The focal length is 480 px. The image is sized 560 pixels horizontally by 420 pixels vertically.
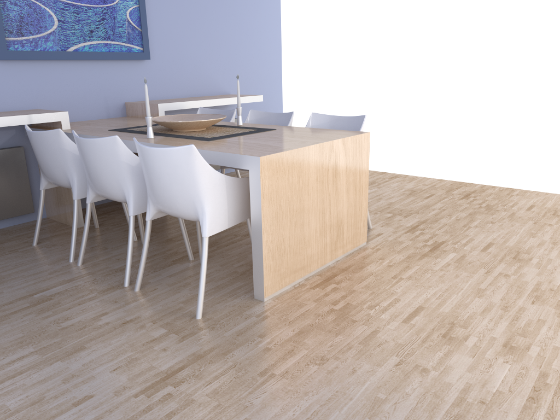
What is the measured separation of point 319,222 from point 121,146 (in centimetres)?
110

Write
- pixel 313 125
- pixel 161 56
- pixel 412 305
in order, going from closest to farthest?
pixel 412 305 < pixel 313 125 < pixel 161 56

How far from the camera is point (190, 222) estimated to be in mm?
3648

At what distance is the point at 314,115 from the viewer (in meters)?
3.43

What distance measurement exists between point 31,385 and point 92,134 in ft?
5.76

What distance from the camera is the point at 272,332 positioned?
2.10 m

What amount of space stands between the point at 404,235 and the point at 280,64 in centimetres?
323

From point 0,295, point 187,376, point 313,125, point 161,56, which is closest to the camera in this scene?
point 187,376

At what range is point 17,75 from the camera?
351cm

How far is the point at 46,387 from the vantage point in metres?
1.77

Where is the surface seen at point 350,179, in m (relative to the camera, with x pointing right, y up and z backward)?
(0.41, 0.18, -2.83)

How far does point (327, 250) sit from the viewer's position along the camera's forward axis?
9.04 feet

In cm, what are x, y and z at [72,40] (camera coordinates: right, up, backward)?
(-159, 130, -371)

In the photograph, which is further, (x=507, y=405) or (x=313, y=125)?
(x=313, y=125)

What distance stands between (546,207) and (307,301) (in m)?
2.48

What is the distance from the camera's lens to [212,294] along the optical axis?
247cm

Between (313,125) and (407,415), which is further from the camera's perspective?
(313,125)

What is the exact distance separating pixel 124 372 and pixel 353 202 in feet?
5.28

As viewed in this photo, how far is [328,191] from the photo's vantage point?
105 inches

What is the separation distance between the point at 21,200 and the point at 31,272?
1040 millimetres

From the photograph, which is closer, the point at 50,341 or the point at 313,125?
the point at 50,341

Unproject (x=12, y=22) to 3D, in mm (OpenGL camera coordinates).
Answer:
(-1857, 1302, -3370)

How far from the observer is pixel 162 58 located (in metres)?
4.45
